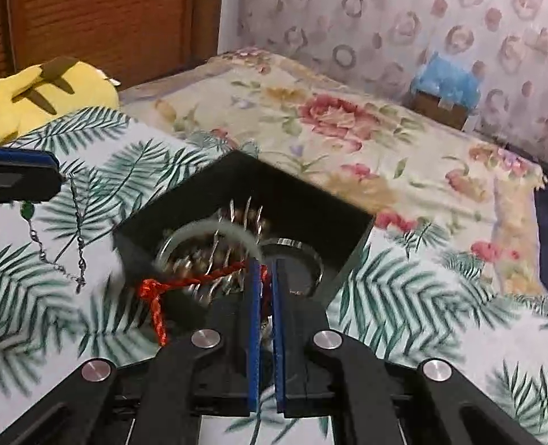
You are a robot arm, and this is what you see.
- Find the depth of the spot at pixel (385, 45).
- The spot at pixel (385, 45) lies at roughly 172.9 cm from the camera.
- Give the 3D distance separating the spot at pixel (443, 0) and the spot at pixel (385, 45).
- A string stretched from the spot at pixel (443, 0) to the spot at pixel (385, 45) would measure 44.0 cm.
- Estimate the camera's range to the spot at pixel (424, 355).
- The z-distance from the camera to the spot at pixel (424, 355) is 22.3 cm.
